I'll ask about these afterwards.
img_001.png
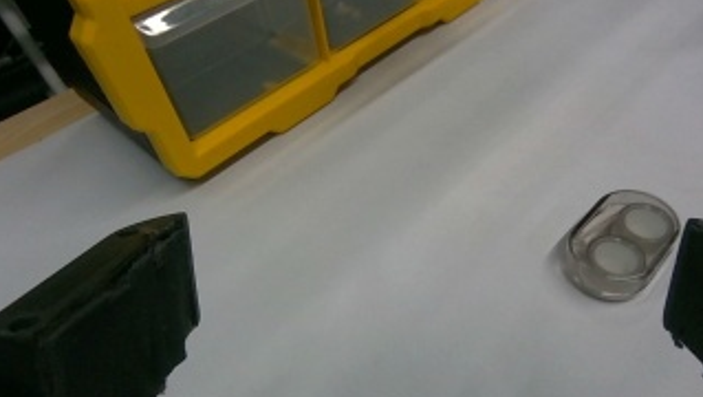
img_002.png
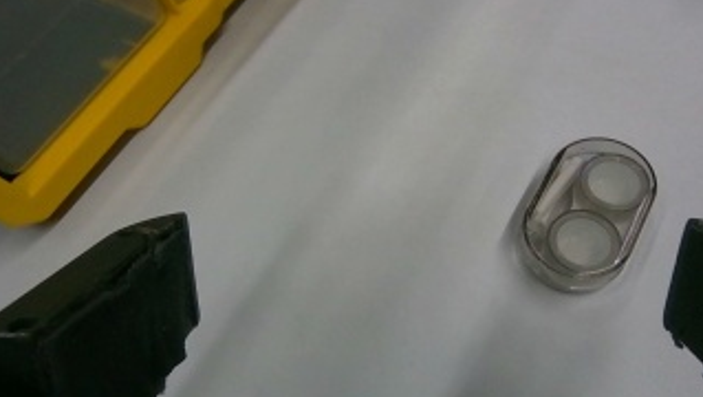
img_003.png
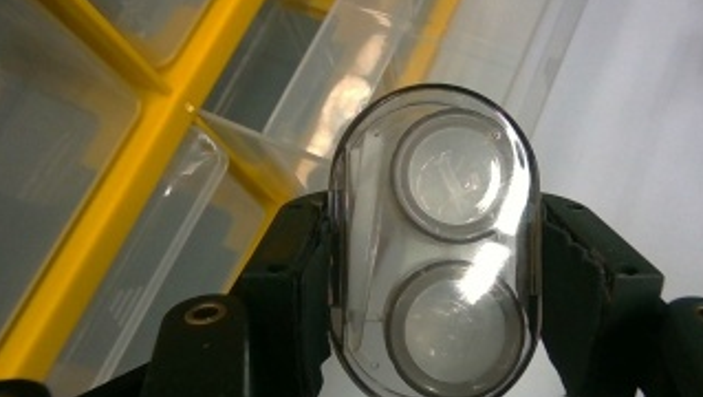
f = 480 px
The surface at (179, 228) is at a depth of 15.8cm.
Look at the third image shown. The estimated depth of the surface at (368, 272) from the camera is 7.9cm.
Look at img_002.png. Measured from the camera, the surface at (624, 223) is 17.3cm away.
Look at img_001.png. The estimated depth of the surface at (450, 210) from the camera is 27.4cm.
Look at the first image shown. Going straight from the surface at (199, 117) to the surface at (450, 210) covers 16.5cm.
